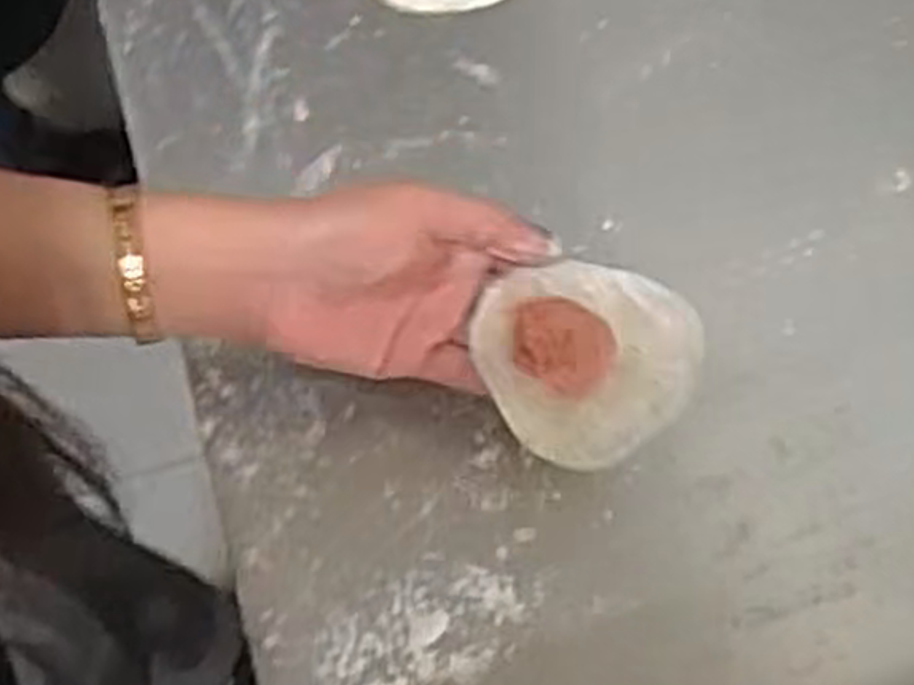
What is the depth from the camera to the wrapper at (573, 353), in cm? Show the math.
Edges: (469, 353), (706, 353)
Actual size parallel to the image plane ≈ 8.7 cm
Apparent size = 706 - 469 = 237 px
Focal length ≈ 1230 px
Distance from the camera = focal length * actual size / apparent size = 1230 * 8.7 / 237 = 45.2 cm
